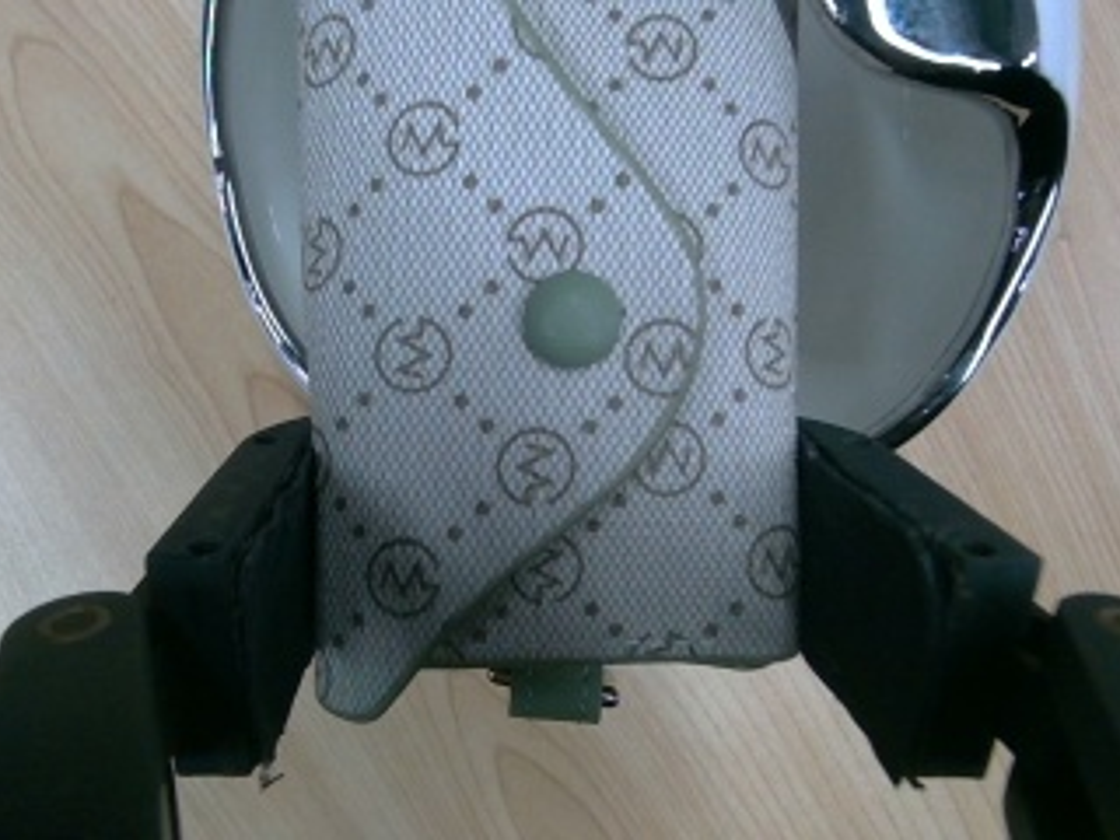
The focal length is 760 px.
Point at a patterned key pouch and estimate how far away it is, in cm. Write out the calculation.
Location: (544, 330)
Edges: (313, 358), (792, 358)
Apparent size = 792 - 313 = 479 px
Actual size ≈ 5.0 cm
Depth = focal length * actual size / apparent size = 760 * 5.0 / 479 = 7.9 cm
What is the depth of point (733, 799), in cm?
22.6
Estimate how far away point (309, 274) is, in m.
0.080
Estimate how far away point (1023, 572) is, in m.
0.063
